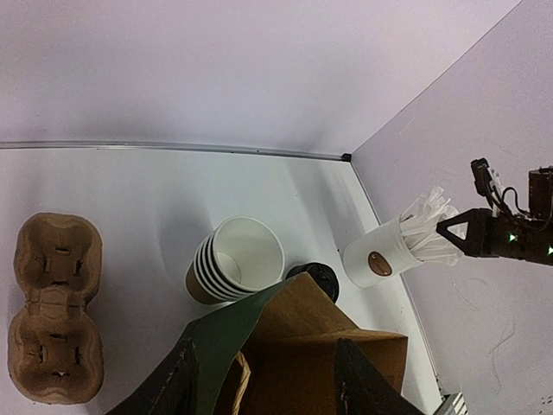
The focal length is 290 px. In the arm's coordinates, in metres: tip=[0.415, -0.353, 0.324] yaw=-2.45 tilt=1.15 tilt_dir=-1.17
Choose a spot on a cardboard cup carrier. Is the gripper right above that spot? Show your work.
Cardboard cup carrier: pixel (56, 306)
Spot straight below the gripper: (136, 367)
Offset right in the picture ≈ -0.108 m
Offset up in the picture ≈ 0.041 m
Picture right, in the arm's axes = (cos(yaw), sin(yaw)) = (cos(-2.45), sin(-2.45)) = (-0.770, -0.638)
Picture up, in the arm's axes = (-sin(yaw), cos(yaw)) = (0.638, -0.770)
Move = offset right × picture right + offset up × picture up = -0.108 × (-0.770, -0.638) + 0.041 × (0.638, -0.770) = (0.109, 0.037) m
Goal = tip + move = (0.415, -0.353) + (0.109, 0.037) = (0.524, -0.316) m
Length of the move = √(0.109² + 0.037²) = 0.115 m
Lined up (within 0.02 m)? 0.115 ≥ 0.02, so no
